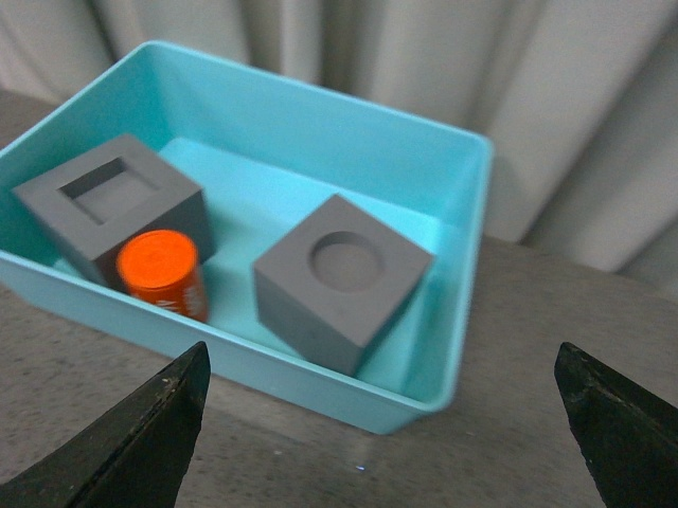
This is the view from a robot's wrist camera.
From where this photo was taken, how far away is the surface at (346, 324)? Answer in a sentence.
The camera depth at the surface at (346, 324) is 253 mm.
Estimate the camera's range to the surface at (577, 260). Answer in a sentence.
From the look of it, the surface at (577, 260) is 427 mm from the camera.
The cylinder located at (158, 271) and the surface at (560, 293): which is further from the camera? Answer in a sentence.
For the cylinder located at (158, 271) versus the surface at (560, 293), the deeper object is the surface at (560, 293).
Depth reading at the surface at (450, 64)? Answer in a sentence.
From the look of it, the surface at (450, 64) is 330 mm from the camera.
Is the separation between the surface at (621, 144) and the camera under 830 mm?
Yes.
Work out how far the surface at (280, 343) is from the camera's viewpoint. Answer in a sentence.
The distance from the camera to the surface at (280, 343) is 324 mm.
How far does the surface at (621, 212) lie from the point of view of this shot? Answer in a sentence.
The camera sees the surface at (621, 212) at a depth of 372 mm.
